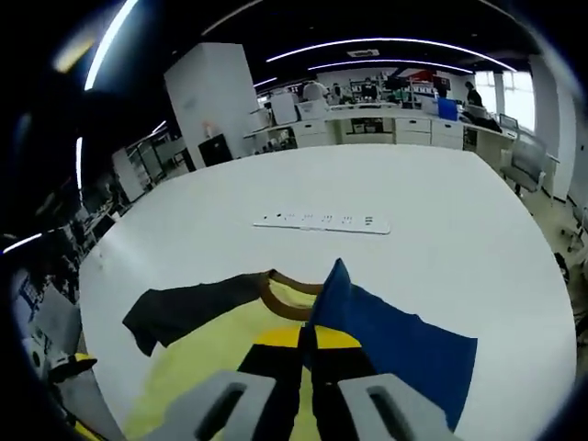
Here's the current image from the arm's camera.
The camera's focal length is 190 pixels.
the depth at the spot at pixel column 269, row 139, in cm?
269.6
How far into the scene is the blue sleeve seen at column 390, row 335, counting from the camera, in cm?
19.0
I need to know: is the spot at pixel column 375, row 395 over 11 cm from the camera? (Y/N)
N
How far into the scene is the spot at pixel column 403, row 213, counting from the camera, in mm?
363
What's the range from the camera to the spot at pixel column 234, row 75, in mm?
2063
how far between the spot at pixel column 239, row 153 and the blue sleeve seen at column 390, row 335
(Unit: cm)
282.2
